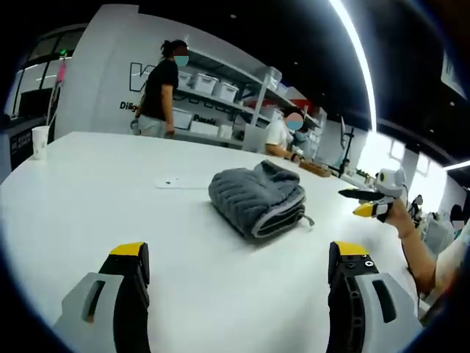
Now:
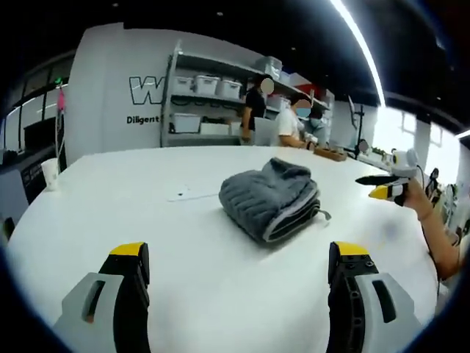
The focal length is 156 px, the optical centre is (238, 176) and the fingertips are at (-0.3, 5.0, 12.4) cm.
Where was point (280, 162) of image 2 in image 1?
[271, 164]
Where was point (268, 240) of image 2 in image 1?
[256, 235]
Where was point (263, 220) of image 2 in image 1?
[253, 215]
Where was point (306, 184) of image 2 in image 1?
[294, 189]
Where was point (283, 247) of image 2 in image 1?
[268, 245]
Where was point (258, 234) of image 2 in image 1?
[246, 228]
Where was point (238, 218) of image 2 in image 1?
[227, 211]
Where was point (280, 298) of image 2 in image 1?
[269, 294]
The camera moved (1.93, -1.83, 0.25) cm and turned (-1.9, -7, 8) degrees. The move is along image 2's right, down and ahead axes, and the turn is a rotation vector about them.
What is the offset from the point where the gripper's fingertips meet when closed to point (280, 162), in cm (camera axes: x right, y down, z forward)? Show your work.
Same point in image 1: (271, 164)
Lens distortion: too large to triangulate
Depth by eye ≈ 31.4 cm
Right of the camera ≈ 8.7 cm
Down from the camera ≈ -2.9 cm
From the fingertips = (right, down, depth) - fingertips = (8.7, -2.9, 31.4) - (-0.3, 5.0, 12.4) = (9.0, -7.9, 19.0) cm
Between the fingers? no
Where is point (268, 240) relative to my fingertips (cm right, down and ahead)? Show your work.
Same point in image 1: (256, 235)
Lens distortion: small
Without the rotation = (256, 235) rotated by (1.9, 7, -8) degrees = (283, 226)
Parallax in x = 283 - 268 = 15 px
Pixels from centre = 283 - 238 = 45 px
Depth = (focal length · move right - pixels from centre · move ahead) / parallax = (156 · 1.93 - 45 · 0.25) / 15 = (301.08 - 11.25) / 15 = 289.83 / 15 = 19.3 cm
Right of the camera ≈ 4.0 cm
Down from the camera ≈ 8.5 cm
From the fingertips = (right, down, depth) - fingertips = (4.0, 8.5, 19.3) - (-0.3, 5.0, 12.4) = (4.3, 3.5, 6.9) cm
Between the fingers? no
